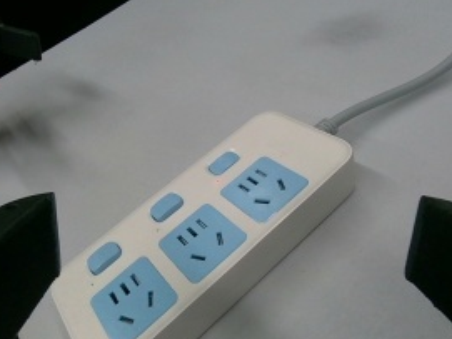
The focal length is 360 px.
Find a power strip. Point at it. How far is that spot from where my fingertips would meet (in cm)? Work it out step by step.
Where the fingertips would meet: pixel (223, 198), depth ≈ 11.2 cm
Power strip: pixel (144, 289), depth ≈ 16.8 cm
Forward = object depth - fingertip depth = 16.8 - 11.2 = 5.6 cm
Right of the fingertips ≈ -3.2 cm
Down from the fingertips ≈ 4.6 cm
Distance = sqrt(forward^2 + right^2 + down^2) = sqrt(5.6^2 + (-3.2)^2 + 4.6^2) = 7.9 cm
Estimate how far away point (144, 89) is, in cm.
36.9
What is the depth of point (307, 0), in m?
0.379
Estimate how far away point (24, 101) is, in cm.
46.0
